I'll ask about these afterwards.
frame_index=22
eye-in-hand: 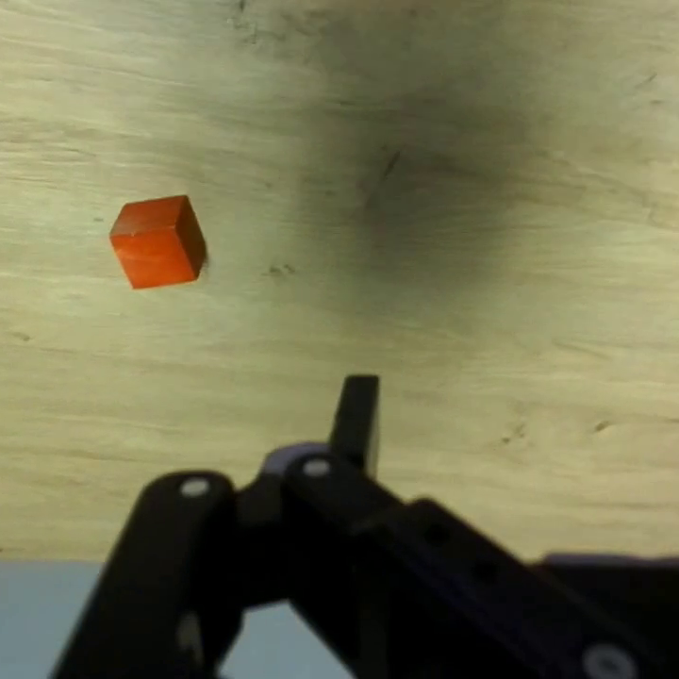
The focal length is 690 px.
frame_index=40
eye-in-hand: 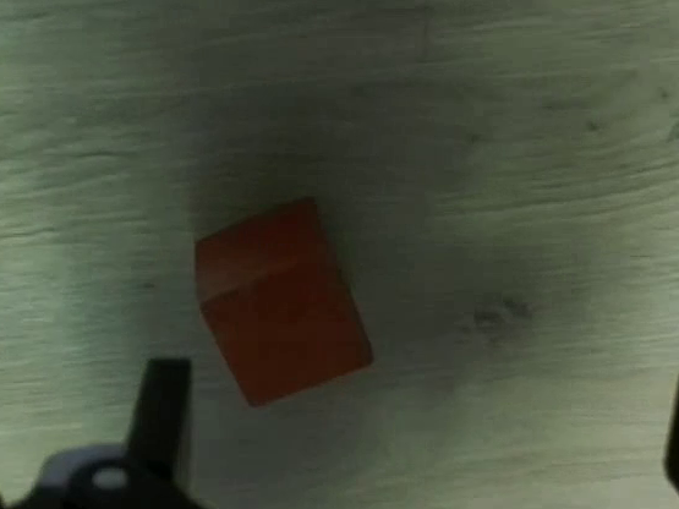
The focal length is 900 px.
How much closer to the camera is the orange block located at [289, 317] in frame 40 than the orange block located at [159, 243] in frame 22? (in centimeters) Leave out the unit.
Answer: 14.9
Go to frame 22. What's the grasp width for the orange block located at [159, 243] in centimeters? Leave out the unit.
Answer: 5.2
